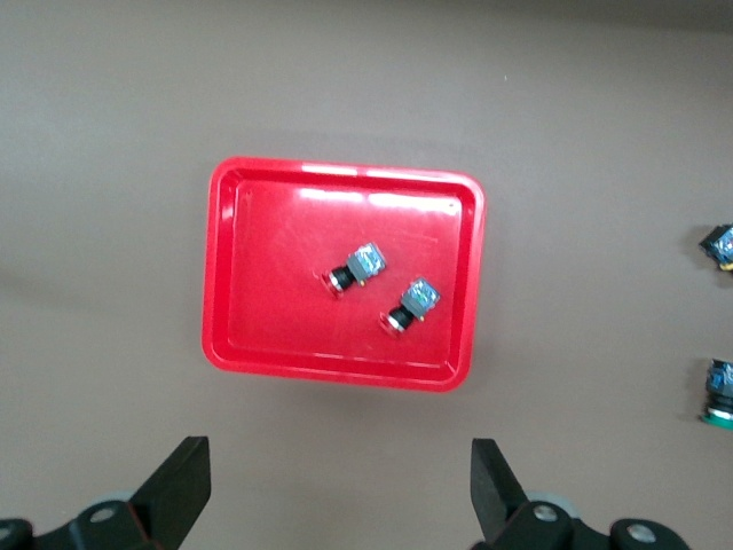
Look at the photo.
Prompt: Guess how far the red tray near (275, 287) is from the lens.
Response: roughly 56.7 cm

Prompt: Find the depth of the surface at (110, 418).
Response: roughly 59.8 cm

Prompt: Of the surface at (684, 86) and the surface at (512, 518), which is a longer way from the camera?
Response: the surface at (684, 86)

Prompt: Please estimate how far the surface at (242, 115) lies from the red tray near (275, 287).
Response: roughly 21.9 cm

